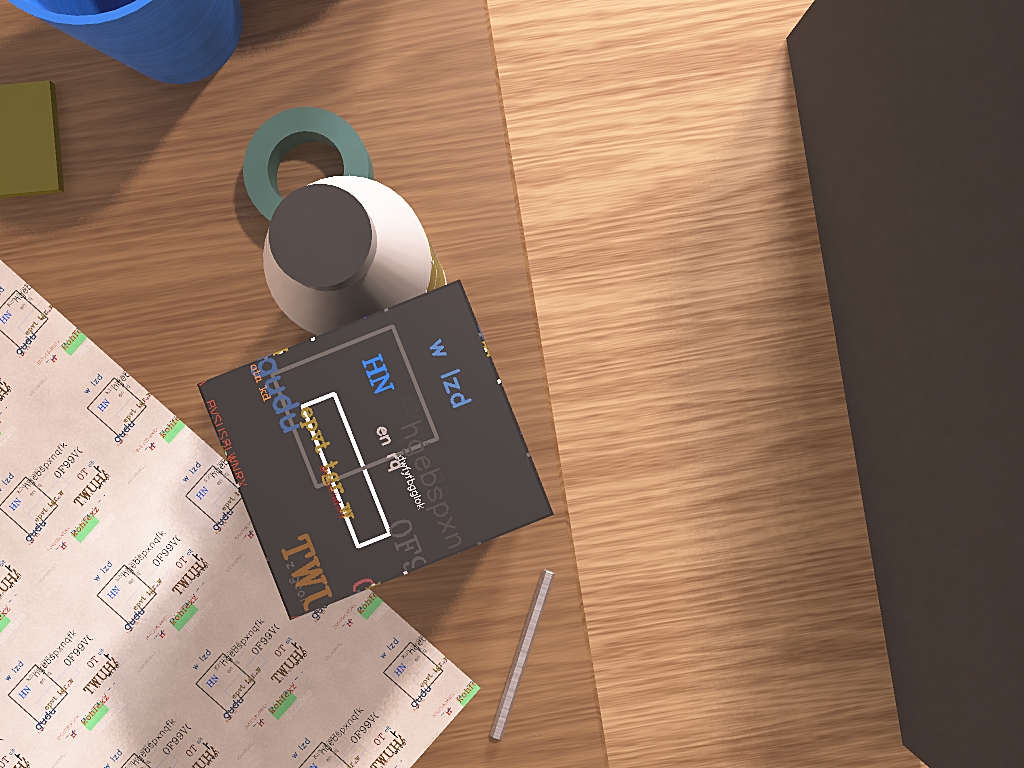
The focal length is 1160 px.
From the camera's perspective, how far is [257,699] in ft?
1.632

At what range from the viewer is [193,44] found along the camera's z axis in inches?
17.87

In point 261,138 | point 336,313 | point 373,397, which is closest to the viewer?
point 373,397

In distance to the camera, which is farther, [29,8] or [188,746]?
[188,746]

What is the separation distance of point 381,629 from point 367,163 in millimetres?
199

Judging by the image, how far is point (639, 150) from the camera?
1.293 metres

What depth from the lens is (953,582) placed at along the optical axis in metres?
1.042

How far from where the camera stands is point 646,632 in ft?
4.206

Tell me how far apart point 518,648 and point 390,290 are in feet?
0.639

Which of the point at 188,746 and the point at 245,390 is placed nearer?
the point at 245,390

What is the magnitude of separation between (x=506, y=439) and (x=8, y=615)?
30.3cm

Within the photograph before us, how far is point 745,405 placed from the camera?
128.7 cm

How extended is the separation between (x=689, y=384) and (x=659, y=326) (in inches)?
2.86

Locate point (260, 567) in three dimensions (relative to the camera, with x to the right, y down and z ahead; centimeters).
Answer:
(-10.8, 7.9, 49.9)

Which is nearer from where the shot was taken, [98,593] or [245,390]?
[245,390]

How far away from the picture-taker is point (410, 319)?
11.97 inches

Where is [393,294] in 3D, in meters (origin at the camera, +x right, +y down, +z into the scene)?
(-0.038, -0.029, 0.372)

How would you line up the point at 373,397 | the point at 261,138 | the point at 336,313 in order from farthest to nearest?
the point at 261,138 > the point at 336,313 > the point at 373,397

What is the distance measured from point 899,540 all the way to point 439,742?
2.631ft

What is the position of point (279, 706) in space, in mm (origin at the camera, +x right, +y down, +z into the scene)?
(-100, 139, 497)

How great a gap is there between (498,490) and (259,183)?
235mm

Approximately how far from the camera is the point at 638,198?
4.238 ft

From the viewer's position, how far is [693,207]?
129.2cm
